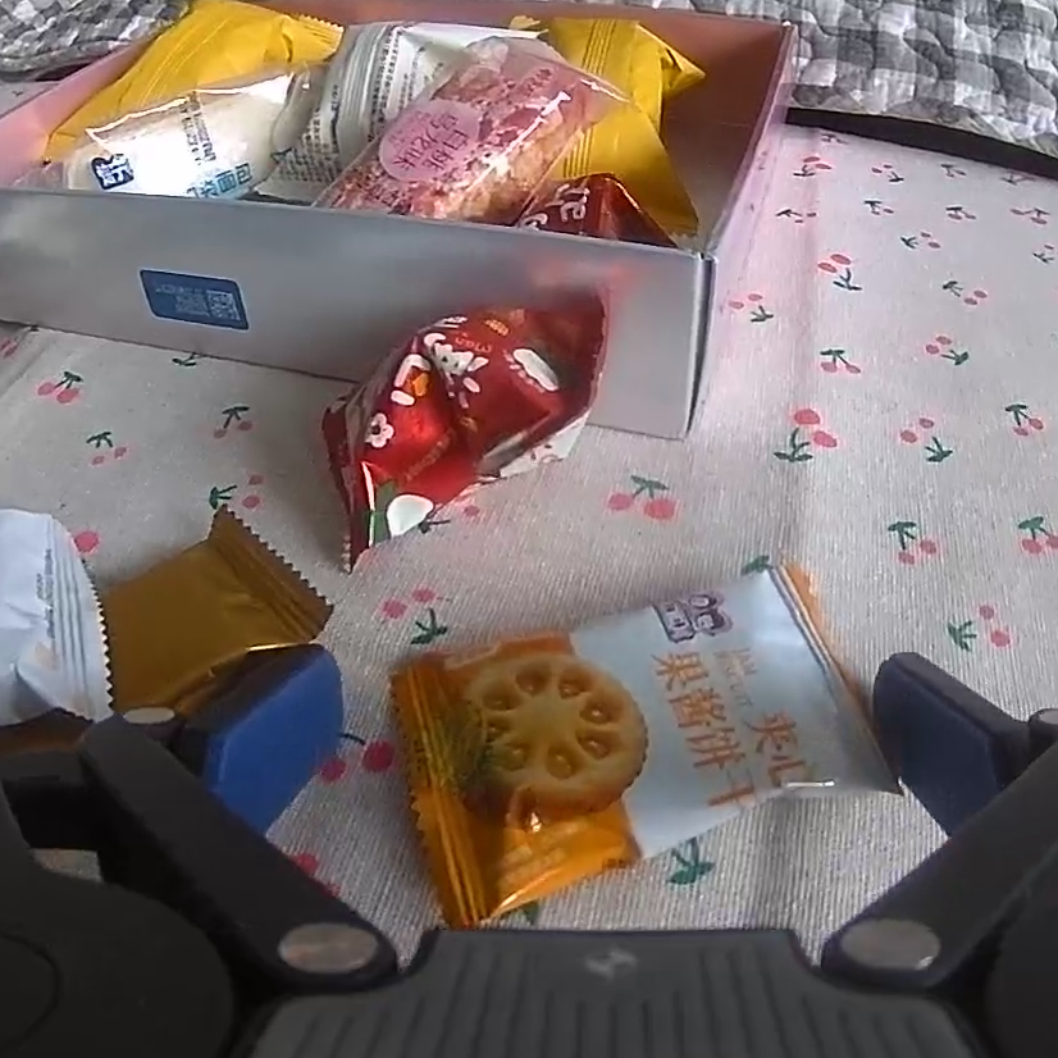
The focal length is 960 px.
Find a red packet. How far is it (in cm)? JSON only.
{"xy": [489, 395], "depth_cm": 17.1}
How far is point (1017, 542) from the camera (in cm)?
18.9
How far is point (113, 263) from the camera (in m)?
0.221
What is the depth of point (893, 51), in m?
0.341
